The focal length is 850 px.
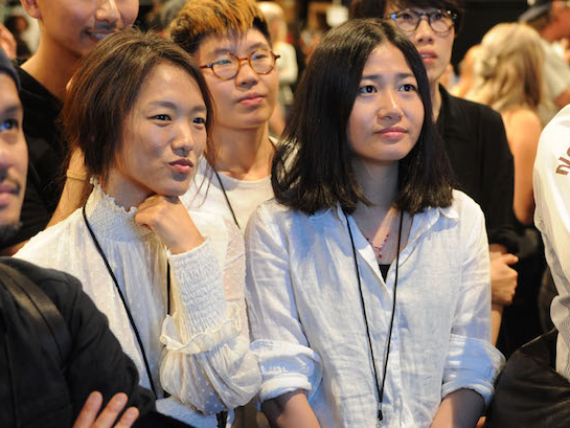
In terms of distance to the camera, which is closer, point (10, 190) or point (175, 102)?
point (10, 190)

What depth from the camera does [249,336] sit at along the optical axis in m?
2.16

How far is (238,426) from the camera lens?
2.30m

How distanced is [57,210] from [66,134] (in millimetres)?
187

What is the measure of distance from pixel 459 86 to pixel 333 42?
13.1ft

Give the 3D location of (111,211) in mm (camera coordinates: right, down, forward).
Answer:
(-378, -5, 1924)

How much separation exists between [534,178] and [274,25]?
457cm

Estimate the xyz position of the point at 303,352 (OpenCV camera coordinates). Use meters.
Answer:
(0.05, 0.33, 2.08)

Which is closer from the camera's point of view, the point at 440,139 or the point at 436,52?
the point at 440,139

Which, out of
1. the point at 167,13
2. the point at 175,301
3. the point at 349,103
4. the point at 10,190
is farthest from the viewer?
the point at 167,13

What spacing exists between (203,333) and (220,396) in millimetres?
134

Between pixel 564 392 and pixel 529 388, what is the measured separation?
11cm

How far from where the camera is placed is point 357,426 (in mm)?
2065

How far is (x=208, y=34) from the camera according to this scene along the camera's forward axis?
2.59 metres

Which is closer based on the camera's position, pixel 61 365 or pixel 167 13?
pixel 61 365

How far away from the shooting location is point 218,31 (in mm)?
2576

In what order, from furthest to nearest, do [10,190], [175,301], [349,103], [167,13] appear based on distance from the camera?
[167,13] > [349,103] > [175,301] > [10,190]

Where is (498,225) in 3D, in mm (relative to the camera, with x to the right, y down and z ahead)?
(715, 39, 2806)

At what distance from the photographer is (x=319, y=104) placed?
2.26 m

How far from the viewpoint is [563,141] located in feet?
6.41

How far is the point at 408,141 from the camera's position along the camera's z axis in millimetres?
2194

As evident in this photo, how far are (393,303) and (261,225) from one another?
0.39 meters

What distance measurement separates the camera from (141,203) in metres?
1.94
